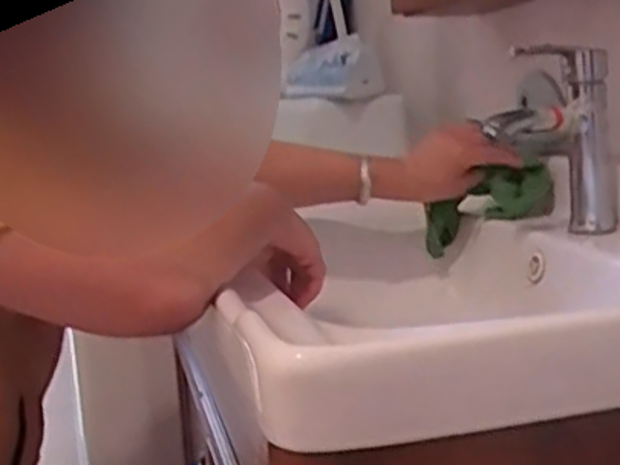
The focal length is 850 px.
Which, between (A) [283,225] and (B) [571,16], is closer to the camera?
(A) [283,225]

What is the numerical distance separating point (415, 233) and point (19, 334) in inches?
20.75

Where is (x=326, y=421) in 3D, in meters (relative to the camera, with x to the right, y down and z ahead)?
(0.008, 0.085, 0.384)

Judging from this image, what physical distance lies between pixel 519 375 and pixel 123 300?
0.774 feet

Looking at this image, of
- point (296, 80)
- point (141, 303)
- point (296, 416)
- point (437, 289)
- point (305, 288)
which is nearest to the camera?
point (296, 416)

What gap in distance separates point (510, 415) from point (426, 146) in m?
0.55

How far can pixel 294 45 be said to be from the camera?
4.246ft

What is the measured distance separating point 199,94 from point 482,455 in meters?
0.36

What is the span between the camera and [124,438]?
3.443 feet

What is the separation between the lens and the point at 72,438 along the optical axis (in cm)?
112.1

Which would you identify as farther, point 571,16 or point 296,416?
point 571,16

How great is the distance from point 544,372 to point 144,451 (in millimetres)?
764

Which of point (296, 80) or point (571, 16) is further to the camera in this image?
point (296, 80)

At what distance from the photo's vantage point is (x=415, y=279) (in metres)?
1.03

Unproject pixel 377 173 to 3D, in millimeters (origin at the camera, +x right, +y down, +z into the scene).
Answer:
(75, -65, 944)

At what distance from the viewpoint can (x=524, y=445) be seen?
414 mm

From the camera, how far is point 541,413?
0.41m

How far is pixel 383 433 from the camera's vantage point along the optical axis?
0.39 meters

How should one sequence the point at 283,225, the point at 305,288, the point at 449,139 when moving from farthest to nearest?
the point at 449,139 → the point at 305,288 → the point at 283,225

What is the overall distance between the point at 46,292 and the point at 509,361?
0.918 ft

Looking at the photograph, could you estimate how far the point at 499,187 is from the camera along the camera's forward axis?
95.4 centimetres

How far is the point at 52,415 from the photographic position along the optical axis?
3.479ft

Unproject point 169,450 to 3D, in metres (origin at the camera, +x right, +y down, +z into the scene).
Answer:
(-0.177, 0.274, 1.077)
